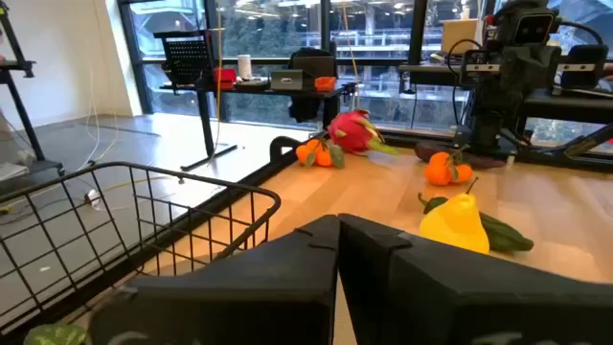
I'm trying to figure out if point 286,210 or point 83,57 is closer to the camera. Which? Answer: point 286,210
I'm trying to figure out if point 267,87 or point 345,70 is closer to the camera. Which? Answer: point 267,87
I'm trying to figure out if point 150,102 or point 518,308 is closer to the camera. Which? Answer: point 518,308
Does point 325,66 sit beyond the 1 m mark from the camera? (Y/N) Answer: Y
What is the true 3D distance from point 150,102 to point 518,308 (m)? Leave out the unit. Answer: 3.80
